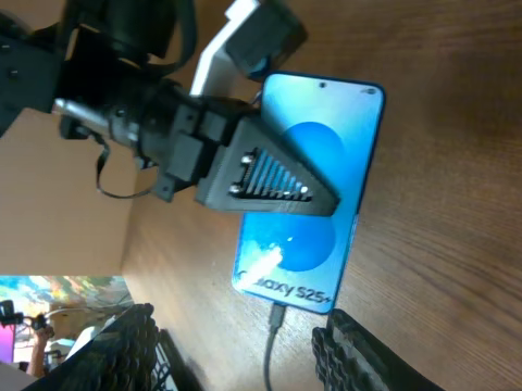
Is the separation between the phone and the tool tip below 40 cm? (yes/no)
yes
